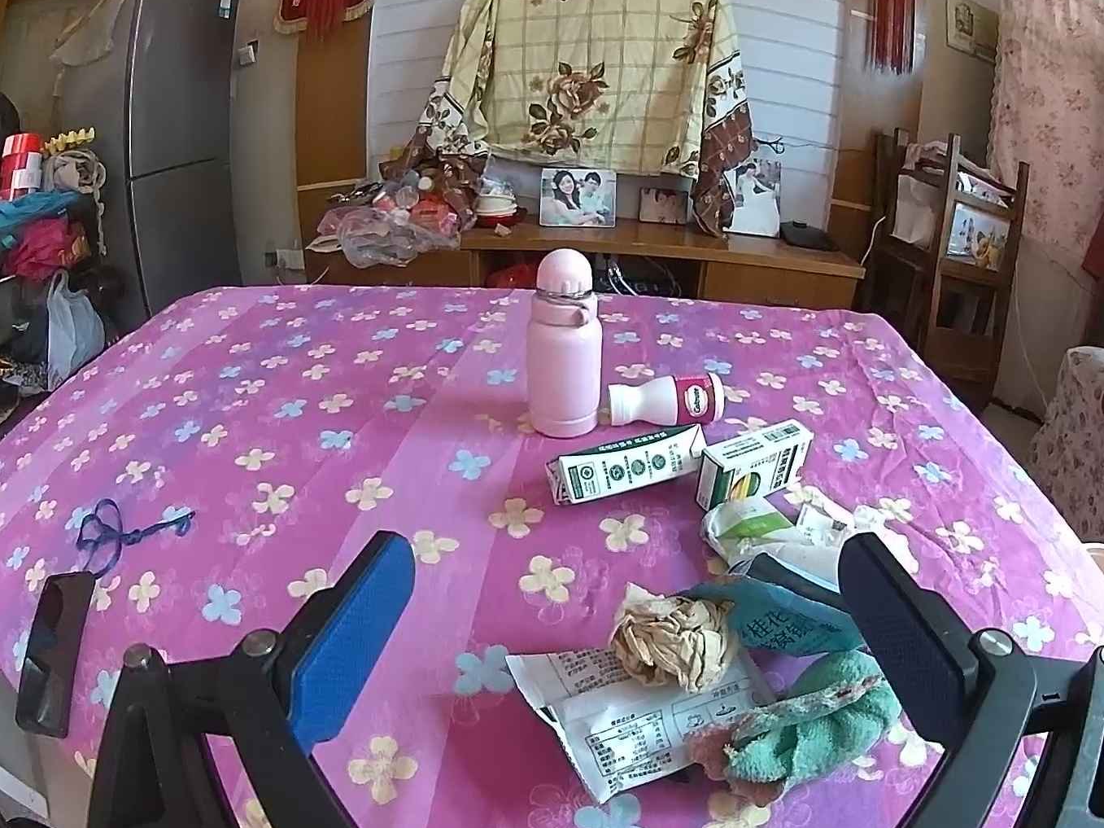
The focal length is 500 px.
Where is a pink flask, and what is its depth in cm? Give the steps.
Location: (563, 368)
Opposite edges: (562, 437), (566, 249)
Apparent span = √((566 − 562)² + (437 − 249)²) = 188 px
Physical span ≈ 16.9 cm
Depth = focal length × physical span ÷ apparent span = 500 × 16.9 ÷ 188 = 44.9 cm
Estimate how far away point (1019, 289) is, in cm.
132.4
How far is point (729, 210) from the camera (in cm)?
157.8
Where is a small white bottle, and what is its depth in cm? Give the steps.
Location: (666, 401)
Opposite edges: (610, 404), (724, 397)
Apparent span = √((724 − 610)² + (404 − 397)²) = 114 px
Physical span ≈ 10.9 cm
Depth = focal length × physical span ÷ apparent span = 500 × 10.9 ÷ 114 = 47.8 cm
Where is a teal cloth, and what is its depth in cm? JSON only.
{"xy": [797, 739], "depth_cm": 18.6}
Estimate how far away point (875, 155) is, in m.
1.570
